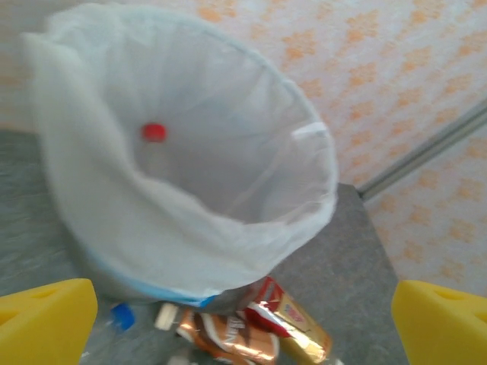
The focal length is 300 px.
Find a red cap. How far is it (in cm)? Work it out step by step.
Pixel: (153, 131)
Opposite edges: (141, 132), (166, 132)
Apparent span = 166 - 141 = 25 px
True span ≈ 3.2 cm
Depth = focal length × true span / apparent span = 300 × 3.2 / 25 = 38.4 cm
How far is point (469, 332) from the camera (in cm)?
6.4
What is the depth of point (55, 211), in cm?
41.6
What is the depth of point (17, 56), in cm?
37.5
